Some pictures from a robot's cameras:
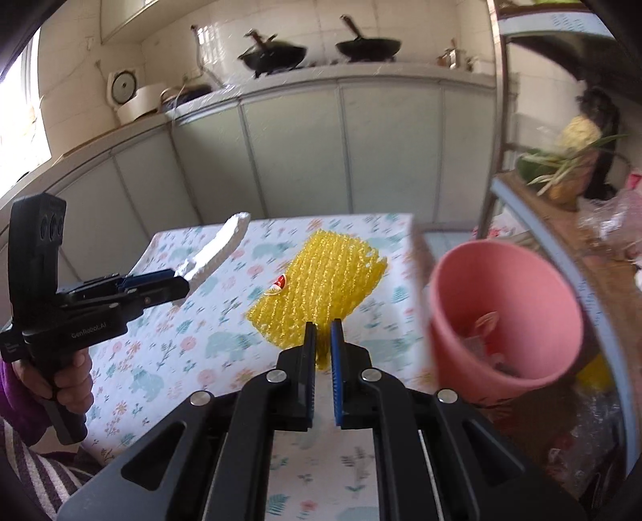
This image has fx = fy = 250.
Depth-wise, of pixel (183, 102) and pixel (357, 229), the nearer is pixel (357, 229).
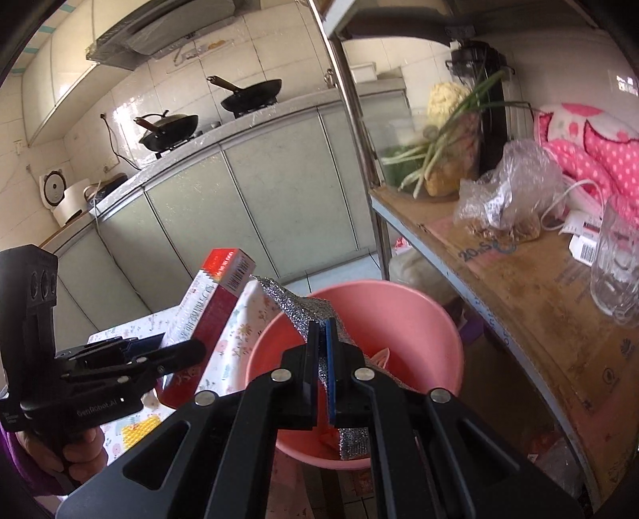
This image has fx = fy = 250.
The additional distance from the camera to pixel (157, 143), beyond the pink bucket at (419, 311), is 611 mm.
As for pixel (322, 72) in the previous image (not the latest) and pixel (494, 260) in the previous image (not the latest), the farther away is pixel (322, 72) in the previous image (not the latest).
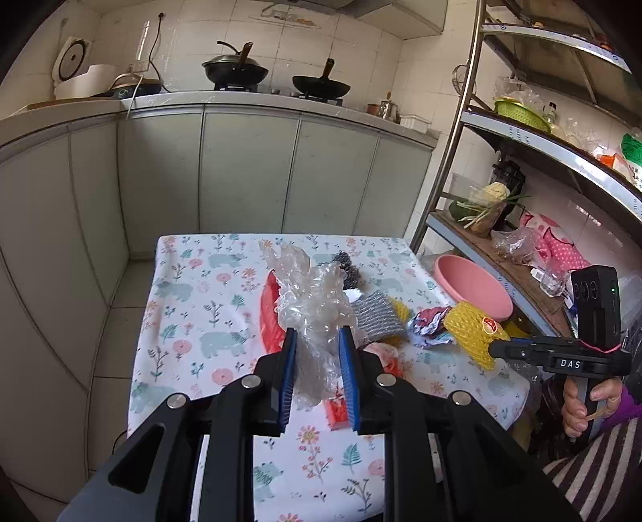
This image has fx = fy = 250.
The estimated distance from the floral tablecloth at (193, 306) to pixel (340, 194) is 1005 mm.
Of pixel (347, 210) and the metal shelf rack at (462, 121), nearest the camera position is the metal shelf rack at (462, 121).
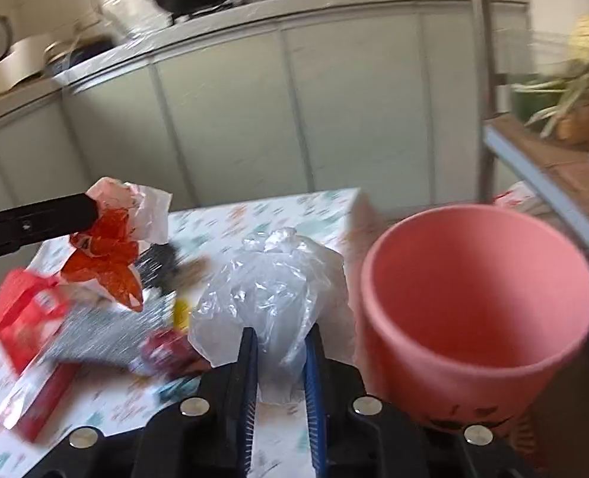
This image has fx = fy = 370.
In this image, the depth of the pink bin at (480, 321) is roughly 419 mm.
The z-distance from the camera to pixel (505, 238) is 362 mm.
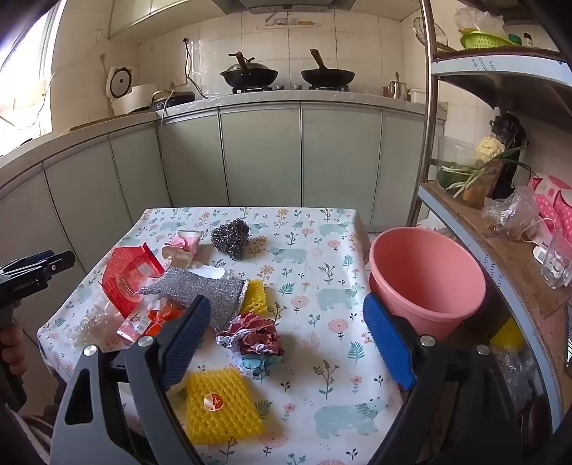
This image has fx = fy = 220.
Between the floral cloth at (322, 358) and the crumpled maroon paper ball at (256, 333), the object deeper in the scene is the floral cloth.
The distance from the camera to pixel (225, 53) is 1129 mm.
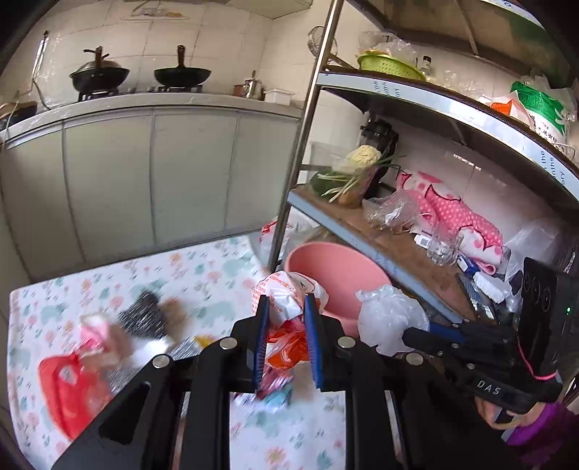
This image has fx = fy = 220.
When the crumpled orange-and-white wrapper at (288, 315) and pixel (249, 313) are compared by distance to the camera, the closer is the crumpled orange-and-white wrapper at (288, 315).
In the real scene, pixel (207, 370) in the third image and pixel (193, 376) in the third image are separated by 17 mm, point to point.
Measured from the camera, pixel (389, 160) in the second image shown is 385 mm away.
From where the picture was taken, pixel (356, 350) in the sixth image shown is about 75 mm away.
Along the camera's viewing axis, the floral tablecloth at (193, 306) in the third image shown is 297 mm out.
